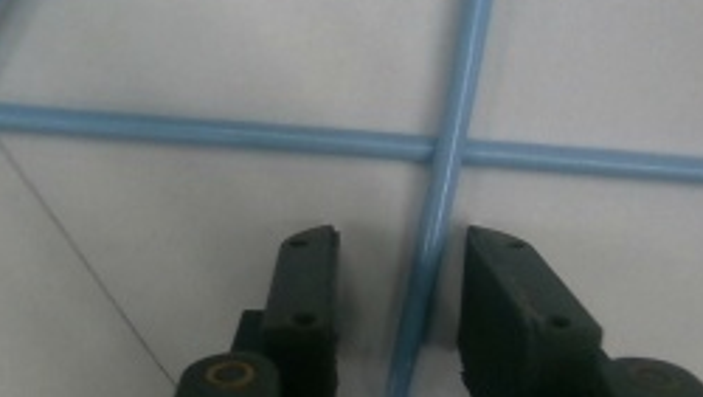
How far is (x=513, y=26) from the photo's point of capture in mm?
106

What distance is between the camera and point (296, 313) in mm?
71

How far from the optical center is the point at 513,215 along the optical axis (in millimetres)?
108

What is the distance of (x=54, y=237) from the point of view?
10.8 centimetres

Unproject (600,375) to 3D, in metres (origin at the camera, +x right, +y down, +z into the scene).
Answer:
(0.027, 0.019, 0.065)

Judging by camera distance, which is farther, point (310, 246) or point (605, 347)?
point (605, 347)

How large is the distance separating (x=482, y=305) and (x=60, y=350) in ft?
0.252

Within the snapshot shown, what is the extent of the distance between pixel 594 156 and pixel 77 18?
0.302ft

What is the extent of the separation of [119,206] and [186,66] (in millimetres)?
27

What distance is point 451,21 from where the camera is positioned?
0.107 meters

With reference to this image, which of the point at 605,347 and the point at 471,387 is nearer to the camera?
the point at 471,387

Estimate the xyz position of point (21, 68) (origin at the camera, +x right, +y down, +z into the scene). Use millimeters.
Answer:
(-57, -22, 107)

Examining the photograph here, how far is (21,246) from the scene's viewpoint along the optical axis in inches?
4.27

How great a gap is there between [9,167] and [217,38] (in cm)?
4.3

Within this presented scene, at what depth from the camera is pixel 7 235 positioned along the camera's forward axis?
0.108m

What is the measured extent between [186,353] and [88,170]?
0.037 metres

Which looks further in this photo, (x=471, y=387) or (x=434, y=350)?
(x=434, y=350)

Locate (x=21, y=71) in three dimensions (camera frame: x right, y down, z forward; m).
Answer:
(-0.057, -0.022, 0.107)

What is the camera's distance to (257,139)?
0.350 feet

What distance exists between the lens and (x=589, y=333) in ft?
0.220

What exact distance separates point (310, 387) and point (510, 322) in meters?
0.025
